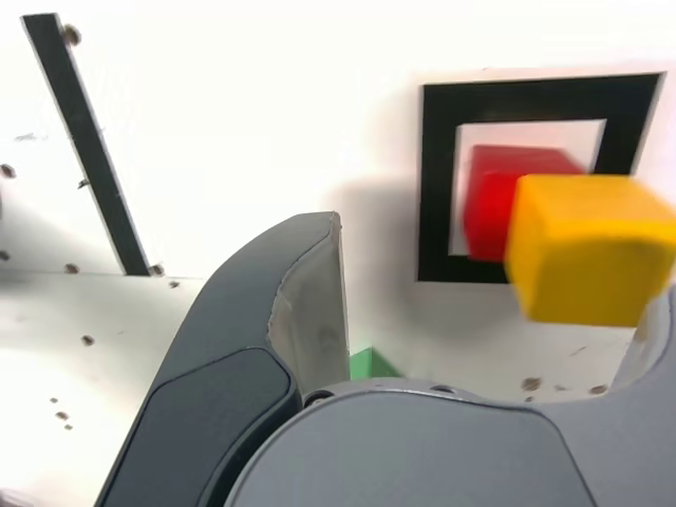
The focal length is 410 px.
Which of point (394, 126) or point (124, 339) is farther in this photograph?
point (124, 339)

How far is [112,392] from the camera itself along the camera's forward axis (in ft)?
1.121

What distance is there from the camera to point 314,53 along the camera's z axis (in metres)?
0.185

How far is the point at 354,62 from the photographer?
18.4cm

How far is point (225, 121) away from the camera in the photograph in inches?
8.19

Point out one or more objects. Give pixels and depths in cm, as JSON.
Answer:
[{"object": "yellow cube", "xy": [586, 248], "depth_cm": 12.3}, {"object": "green cube", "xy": [371, 363], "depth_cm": 26.4}, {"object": "red cube", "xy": [490, 195], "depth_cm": 16.4}]

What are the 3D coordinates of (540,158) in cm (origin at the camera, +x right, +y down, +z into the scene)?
(8.8, -4.1, 17.5)

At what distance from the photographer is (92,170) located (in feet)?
0.771

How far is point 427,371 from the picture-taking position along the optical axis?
0.271 metres

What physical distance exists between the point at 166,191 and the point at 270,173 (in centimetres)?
6.5

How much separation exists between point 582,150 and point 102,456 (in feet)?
1.543

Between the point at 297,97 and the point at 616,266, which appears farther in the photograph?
the point at 297,97

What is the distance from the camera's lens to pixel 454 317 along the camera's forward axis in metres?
0.246

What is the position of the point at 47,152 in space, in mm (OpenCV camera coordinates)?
(-165, -58, 234)

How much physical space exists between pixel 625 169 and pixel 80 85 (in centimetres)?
27.0

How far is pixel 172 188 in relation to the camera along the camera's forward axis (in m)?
0.232

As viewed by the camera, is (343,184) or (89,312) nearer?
(343,184)

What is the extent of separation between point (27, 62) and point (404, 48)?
190 millimetres
